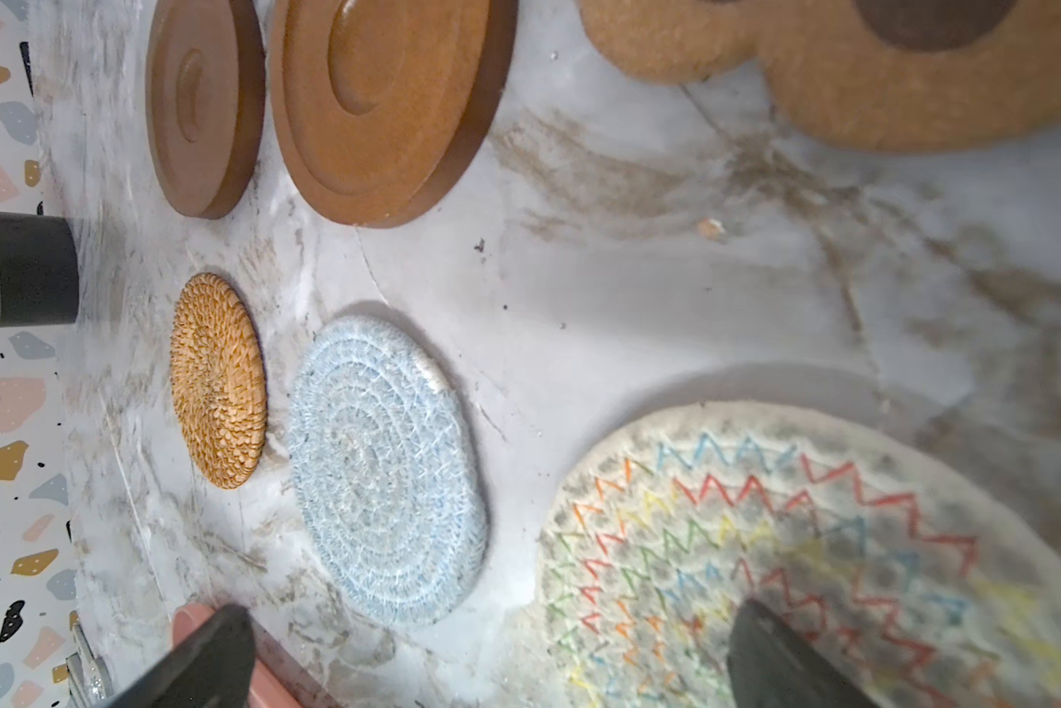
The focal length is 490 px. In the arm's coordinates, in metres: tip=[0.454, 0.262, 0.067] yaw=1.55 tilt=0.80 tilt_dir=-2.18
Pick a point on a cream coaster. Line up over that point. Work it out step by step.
Cream coaster: pixel (824, 521)
Spot straight below the gripper: (587, 554)
Gap right in the picture ≈ 0.049 m
Gap up in the picture ≈ 0.020 m
Picture right, in the arm's axes = (cos(yaw), sin(yaw)) = (cos(1.55), sin(1.55)) = (0.021, 1.000)
Picture up, in the arm's axes = (-sin(yaw), cos(yaw)) = (-1.000, 0.021)
Move = gap right × picture right + gap up × picture up = 0.049 × (0.021, 1.000) + 0.020 × (-1.000, 0.021) = (-0.019, 0.049) m
Goal = tip + move = (0.454, 0.262) + (-0.019, 0.049) = (0.435, 0.311) m
Distance to move = √((-0.019)² + 0.049²) = 0.053 m
Lined up already (within 0.02 m)? 0.053 ≥ 0.02, so no
